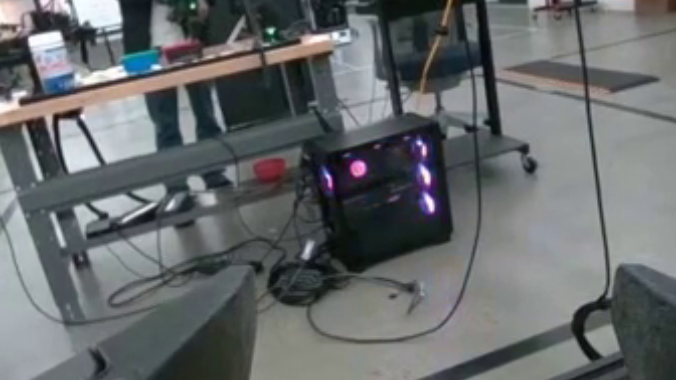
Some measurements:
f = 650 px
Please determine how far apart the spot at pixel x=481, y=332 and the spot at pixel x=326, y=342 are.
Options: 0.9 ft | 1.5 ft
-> 1.5 ft
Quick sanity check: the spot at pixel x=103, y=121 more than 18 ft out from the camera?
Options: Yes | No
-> No
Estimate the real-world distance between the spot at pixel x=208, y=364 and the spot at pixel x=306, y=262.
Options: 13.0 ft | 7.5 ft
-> 7.5 ft
